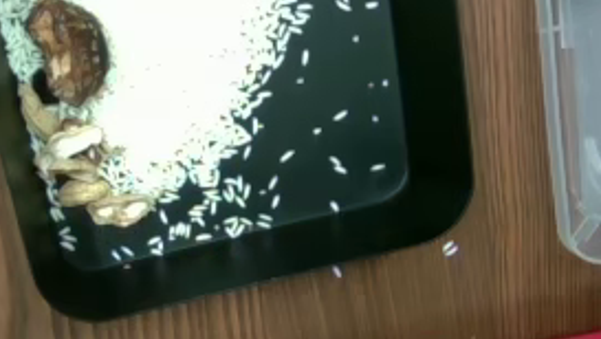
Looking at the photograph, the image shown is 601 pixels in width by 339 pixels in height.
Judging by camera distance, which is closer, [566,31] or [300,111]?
[300,111]

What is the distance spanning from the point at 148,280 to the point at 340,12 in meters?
0.148

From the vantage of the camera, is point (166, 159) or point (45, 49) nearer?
point (45, 49)

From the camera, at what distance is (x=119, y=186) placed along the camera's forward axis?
0.314 m

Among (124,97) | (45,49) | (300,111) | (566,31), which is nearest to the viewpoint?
(45,49)

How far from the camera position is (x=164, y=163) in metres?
0.319

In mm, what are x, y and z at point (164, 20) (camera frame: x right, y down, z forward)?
(-60, -64, 311)

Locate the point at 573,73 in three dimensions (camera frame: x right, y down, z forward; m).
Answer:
(0.126, -0.044, 0.372)

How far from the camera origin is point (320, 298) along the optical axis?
358 millimetres

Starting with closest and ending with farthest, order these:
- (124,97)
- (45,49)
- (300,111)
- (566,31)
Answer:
(45,49) < (124,97) < (300,111) < (566,31)

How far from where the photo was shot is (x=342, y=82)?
1.115 feet

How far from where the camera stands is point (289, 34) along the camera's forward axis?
329mm

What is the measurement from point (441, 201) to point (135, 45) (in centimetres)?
15.7

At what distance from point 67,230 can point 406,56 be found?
0.173m

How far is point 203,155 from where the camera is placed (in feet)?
1.065

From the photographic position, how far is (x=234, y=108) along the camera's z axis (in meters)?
0.326

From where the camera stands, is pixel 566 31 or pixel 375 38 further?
pixel 566 31

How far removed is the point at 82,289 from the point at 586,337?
0.872 ft

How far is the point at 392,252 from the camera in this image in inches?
13.31

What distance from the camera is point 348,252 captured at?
0.339 metres

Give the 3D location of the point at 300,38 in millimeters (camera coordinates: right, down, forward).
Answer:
(-2, -58, 331)

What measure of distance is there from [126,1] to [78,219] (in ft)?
0.320

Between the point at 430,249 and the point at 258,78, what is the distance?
0.124m
